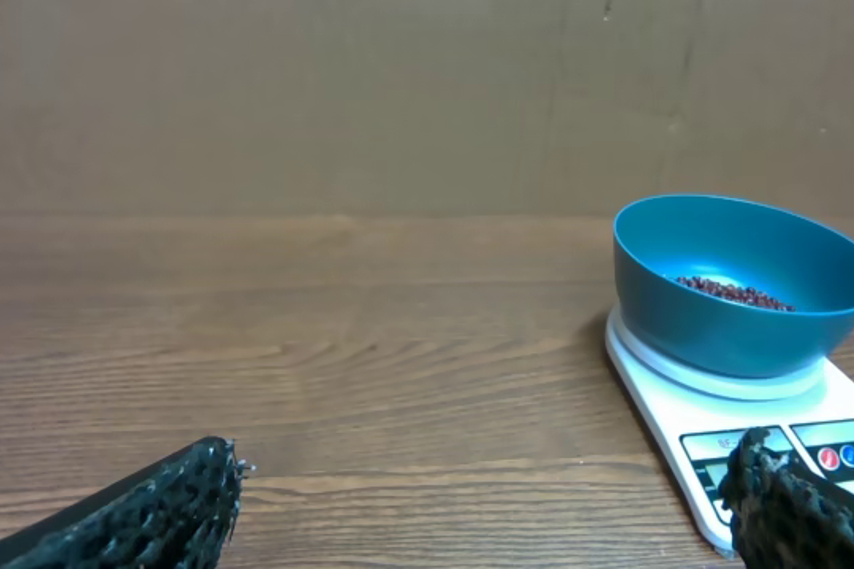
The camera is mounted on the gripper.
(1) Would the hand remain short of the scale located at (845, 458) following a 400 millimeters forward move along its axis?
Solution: no
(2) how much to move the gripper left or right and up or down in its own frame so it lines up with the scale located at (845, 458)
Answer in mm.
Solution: 206 millimeters to the right, then 148 millimeters down
